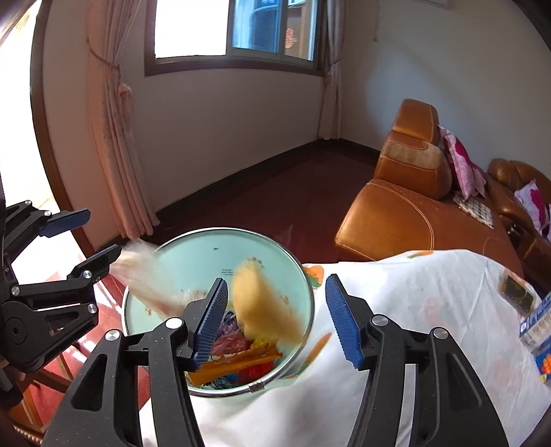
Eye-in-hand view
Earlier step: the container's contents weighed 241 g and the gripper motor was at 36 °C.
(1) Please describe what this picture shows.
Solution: A black gripper reaches over a white table towards a round, pale-lined container with colourful items inside, in a room with a brown leather seat, a curtain and a window.
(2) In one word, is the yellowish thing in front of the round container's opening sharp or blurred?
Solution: Blurred
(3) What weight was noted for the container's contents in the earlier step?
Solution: The contents were noted as weighing 241 g.
(4) Compared with the point at (280, 40), is the point at (96, 233) farther from the camera?
Solution: no
(5) whether the white printed cloth at pixel (401, 312) is farther from the viewer than the bin at pixel (192, 259)
Solution: no
(6) how far away is the orange leather sofa at pixel (419, 213) from the bin at pixel (192, 259)
Solution: 34.0 inches
(7) Find the distance between the orange leather sofa at pixel (419, 213) and the camera.
Solution: 30.3 inches
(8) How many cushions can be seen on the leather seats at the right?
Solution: Two cushions
